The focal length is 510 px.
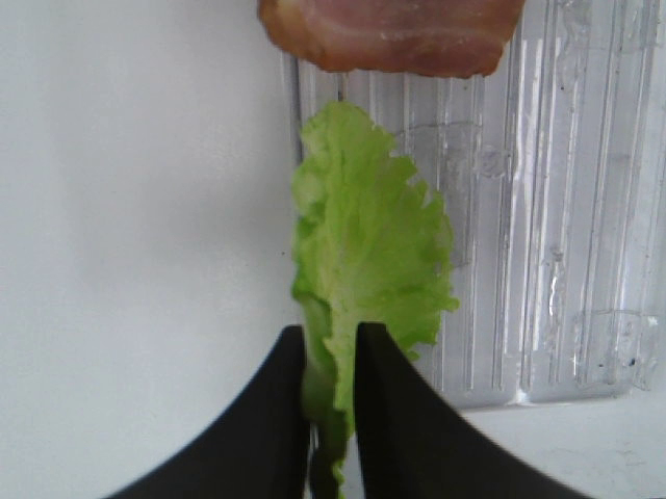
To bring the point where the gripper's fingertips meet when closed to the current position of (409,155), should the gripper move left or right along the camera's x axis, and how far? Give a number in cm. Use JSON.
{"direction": "right", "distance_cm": 2.6}

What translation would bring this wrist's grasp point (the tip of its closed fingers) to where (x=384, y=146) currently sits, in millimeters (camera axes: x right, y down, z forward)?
(16, -56, 36)

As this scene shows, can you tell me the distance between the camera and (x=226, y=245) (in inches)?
6.65

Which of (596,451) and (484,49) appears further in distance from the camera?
(596,451)

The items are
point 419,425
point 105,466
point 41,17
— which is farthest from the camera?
point 105,466

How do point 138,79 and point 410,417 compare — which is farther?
point 138,79

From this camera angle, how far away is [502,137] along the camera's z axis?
6.67 inches

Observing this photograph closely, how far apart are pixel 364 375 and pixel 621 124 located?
13.2cm

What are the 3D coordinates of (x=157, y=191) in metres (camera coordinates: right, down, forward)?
(-0.055, -0.011, 0.162)

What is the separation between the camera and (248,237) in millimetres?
169

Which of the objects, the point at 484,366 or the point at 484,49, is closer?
the point at 484,49

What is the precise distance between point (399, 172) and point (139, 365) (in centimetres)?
10.9

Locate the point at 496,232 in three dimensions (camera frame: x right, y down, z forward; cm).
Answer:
(5.7, 0.2, 17.7)

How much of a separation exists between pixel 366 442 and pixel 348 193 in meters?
0.071

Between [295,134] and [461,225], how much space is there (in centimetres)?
6.4

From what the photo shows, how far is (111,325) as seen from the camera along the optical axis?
0.171m

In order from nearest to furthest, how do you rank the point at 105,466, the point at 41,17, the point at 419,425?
the point at 419,425 < the point at 41,17 < the point at 105,466

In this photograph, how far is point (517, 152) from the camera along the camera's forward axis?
0.171m

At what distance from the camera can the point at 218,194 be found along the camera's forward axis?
0.165 meters

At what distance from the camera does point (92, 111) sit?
0.155 meters

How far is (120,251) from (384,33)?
106 millimetres

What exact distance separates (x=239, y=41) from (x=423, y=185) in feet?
0.236

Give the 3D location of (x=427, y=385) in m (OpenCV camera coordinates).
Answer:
(0.017, 0.028, 0.090)

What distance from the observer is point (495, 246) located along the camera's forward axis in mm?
179

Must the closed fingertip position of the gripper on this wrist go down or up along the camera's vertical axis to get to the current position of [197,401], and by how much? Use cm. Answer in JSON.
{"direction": "down", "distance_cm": 3.0}

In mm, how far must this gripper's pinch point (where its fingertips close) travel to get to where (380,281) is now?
46

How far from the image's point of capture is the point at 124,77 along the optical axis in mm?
154
